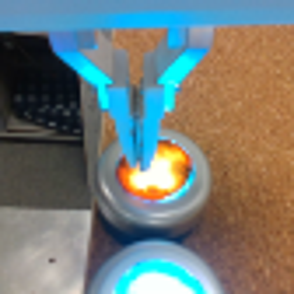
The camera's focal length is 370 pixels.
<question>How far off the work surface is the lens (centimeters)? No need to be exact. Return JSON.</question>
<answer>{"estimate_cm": 22}</answer>
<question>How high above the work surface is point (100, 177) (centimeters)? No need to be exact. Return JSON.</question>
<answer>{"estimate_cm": 4}</answer>
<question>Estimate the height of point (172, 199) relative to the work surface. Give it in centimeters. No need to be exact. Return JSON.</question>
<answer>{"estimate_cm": 4}</answer>
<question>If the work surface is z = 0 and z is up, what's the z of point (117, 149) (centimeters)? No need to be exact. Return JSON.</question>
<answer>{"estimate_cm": 4}</answer>
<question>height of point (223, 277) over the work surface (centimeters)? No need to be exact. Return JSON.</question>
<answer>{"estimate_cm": 0}</answer>
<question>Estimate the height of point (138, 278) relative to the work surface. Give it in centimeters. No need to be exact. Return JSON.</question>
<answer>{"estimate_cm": 4}</answer>
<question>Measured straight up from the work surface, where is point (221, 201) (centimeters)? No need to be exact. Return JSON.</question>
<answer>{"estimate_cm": 0}</answer>
